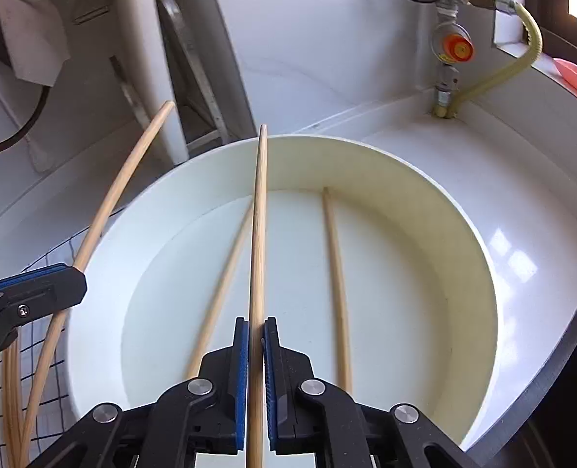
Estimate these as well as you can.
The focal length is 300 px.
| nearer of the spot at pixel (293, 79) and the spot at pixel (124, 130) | the spot at pixel (293, 79) |
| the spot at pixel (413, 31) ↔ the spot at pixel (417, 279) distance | 316 millimeters |
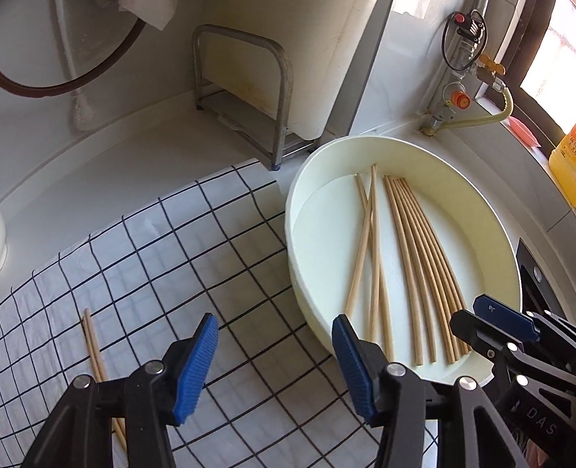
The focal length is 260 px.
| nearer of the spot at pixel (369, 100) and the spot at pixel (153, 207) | the spot at pixel (153, 207) |
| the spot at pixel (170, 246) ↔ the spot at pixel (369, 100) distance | 306 millimeters |
